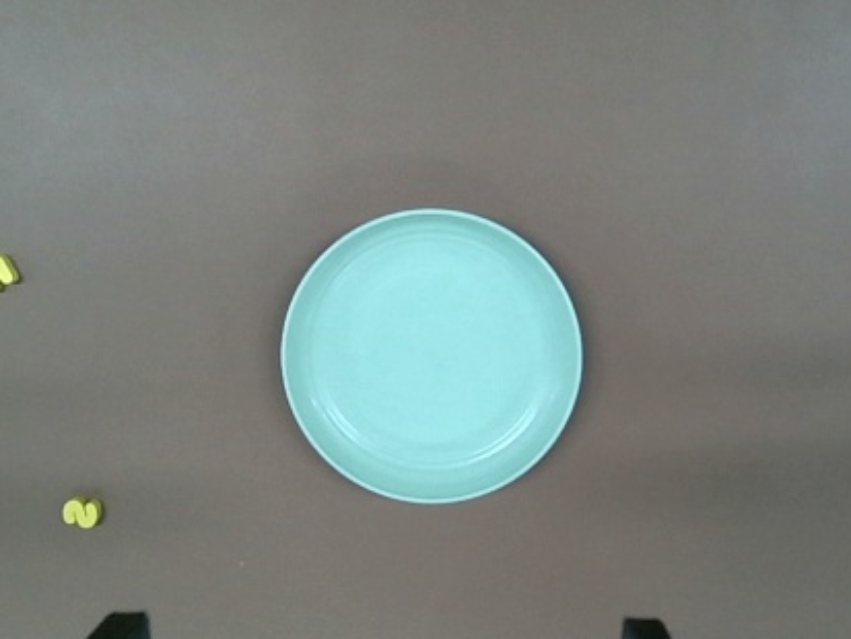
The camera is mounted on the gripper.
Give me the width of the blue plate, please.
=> 19.8 cm
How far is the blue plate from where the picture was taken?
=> 54.4 cm
